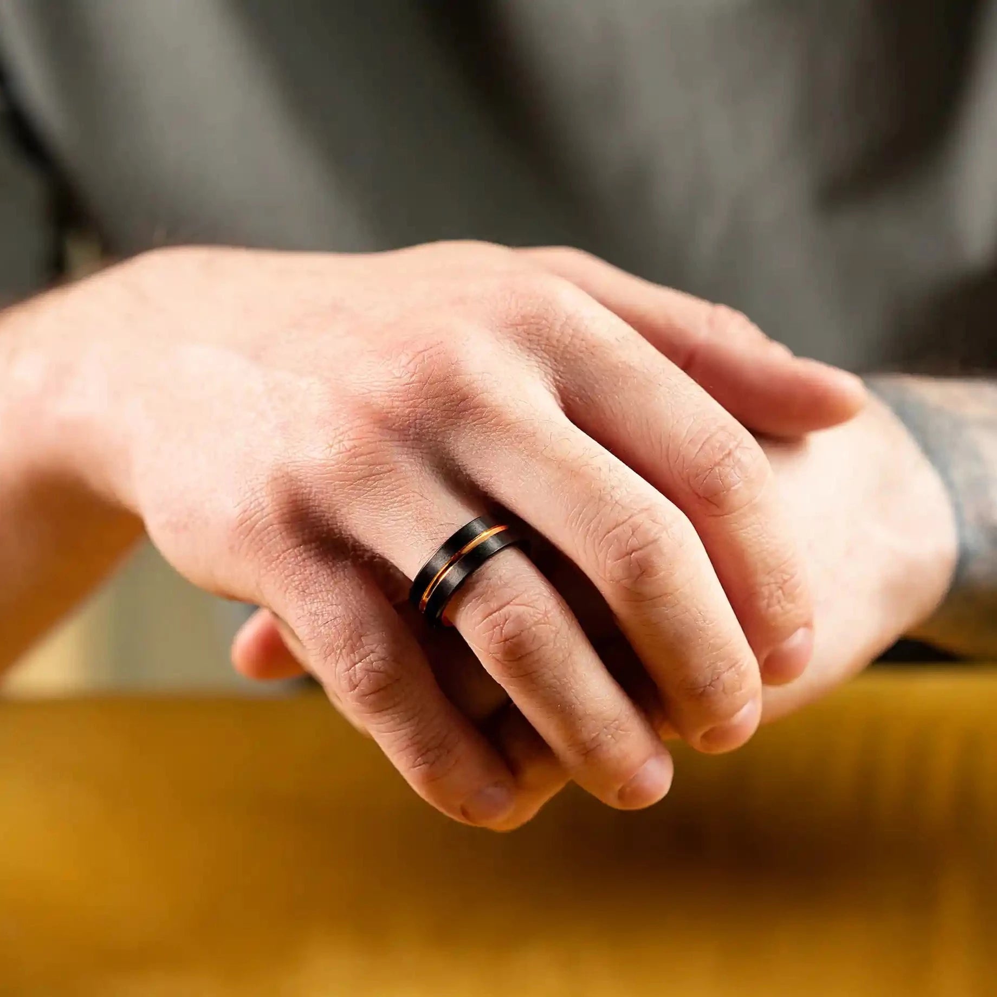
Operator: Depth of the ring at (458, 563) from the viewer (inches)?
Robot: 10.4 inches, roughly.
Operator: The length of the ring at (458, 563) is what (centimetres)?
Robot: It's 2.1 centimetres long.
